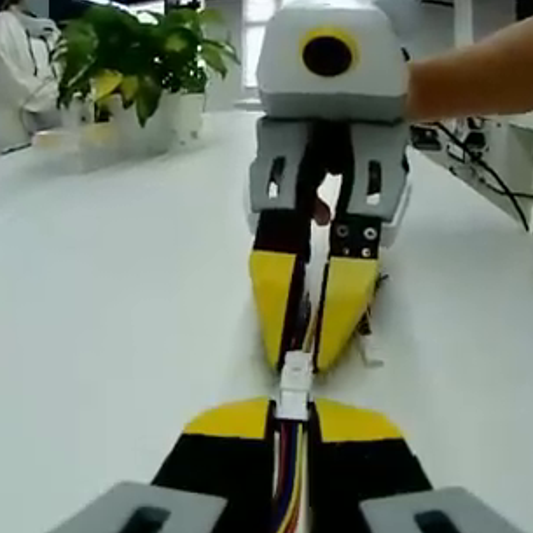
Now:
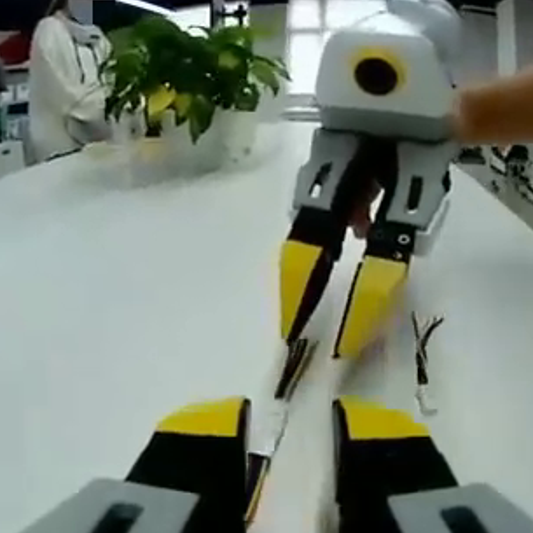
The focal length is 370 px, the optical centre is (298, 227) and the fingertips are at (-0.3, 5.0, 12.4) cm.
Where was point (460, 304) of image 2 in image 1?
[425, 287]
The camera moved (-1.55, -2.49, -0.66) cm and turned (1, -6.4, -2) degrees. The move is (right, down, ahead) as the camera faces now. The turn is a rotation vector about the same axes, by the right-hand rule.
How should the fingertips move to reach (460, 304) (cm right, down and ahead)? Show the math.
In image 1: (425, 287)
Lens distortion: too large to triangulate
Depth by eye ≈ 26.2 cm
Right of the camera ≈ 12.5 cm
Down from the camera ≈ 6.0 cm
Offset = (right, down, depth) - fingertips = (12.5, 6.0, 26.2) - (-0.3, 5.0, 12.4) = (12.8, 1.0, 13.8) cm
Is that point where the fingertips would close? no
